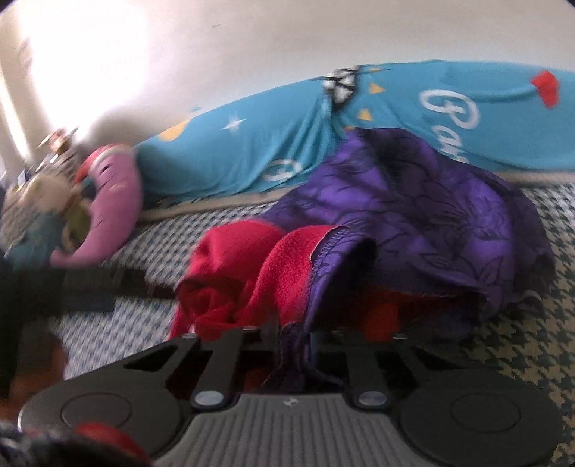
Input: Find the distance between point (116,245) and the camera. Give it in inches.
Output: roughly 19.7 in
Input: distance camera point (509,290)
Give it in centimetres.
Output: roughly 15.8 cm
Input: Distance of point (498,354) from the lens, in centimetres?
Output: roughly 15.5 cm
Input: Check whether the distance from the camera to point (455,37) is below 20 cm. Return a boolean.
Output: false
